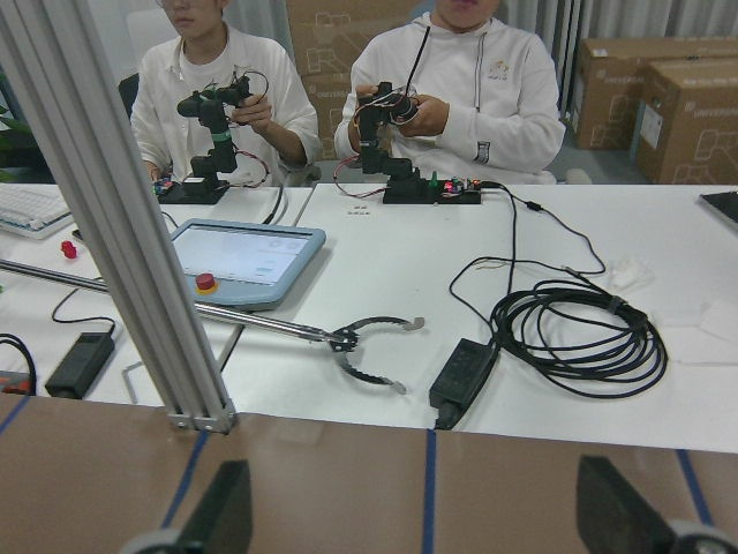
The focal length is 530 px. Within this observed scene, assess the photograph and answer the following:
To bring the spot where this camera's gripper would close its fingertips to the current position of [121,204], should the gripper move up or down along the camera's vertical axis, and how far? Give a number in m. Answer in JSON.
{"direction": "up", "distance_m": 0.112}

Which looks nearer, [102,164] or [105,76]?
[105,76]

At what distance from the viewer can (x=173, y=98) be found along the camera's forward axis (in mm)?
1441

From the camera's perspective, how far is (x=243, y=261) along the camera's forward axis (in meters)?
0.890

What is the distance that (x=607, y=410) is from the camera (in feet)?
2.091

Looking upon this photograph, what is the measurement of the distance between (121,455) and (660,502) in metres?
0.519

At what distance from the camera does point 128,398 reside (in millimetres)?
707

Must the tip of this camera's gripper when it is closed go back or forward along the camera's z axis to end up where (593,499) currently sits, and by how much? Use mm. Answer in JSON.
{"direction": "back", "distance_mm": 24}

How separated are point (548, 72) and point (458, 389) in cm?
92.5

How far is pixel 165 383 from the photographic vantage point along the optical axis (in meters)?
0.524

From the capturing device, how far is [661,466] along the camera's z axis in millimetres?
493

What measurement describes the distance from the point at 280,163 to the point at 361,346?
2.703 feet

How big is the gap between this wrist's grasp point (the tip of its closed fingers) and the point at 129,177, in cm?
33.1

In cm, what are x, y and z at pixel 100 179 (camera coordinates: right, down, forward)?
(-20.1, -6.9, 39.0)

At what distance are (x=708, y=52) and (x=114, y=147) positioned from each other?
278.4 cm

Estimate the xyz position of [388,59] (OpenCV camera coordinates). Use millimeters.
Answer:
(31, -538, 1339)

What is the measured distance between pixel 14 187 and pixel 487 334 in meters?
1.126

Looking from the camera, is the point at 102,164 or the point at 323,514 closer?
the point at 102,164

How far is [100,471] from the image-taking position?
536 millimetres

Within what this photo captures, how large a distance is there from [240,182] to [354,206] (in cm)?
31.0

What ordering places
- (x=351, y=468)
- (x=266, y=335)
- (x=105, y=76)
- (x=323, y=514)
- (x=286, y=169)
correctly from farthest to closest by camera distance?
(x=286, y=169)
(x=266, y=335)
(x=351, y=468)
(x=323, y=514)
(x=105, y=76)

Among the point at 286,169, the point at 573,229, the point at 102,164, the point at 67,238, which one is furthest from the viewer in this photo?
the point at 286,169

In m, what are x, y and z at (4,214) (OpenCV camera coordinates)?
(-0.771, -0.123, 1.100)

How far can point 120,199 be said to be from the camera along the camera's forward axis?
0.402 metres

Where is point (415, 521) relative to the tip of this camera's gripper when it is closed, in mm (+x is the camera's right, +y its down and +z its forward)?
(25, 159, 312)

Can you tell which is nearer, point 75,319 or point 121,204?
point 121,204

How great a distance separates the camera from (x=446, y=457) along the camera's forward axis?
51.9 centimetres
